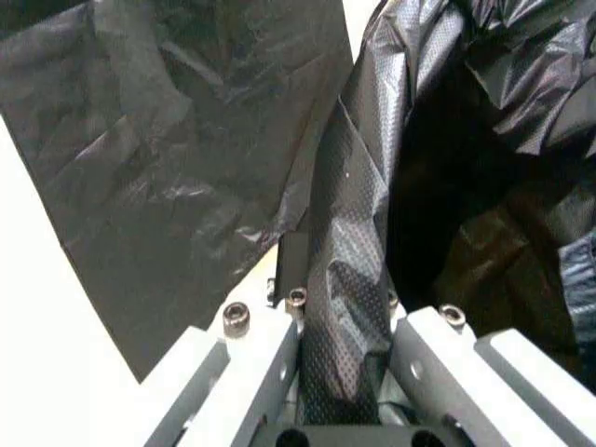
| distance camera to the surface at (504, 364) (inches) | 2.8 |
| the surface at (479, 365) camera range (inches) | 2.6 |
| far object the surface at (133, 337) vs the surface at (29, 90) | surface at (133, 337) |
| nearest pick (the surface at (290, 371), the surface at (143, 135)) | surface at (290, 371) |
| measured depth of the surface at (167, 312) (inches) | 9.9 |
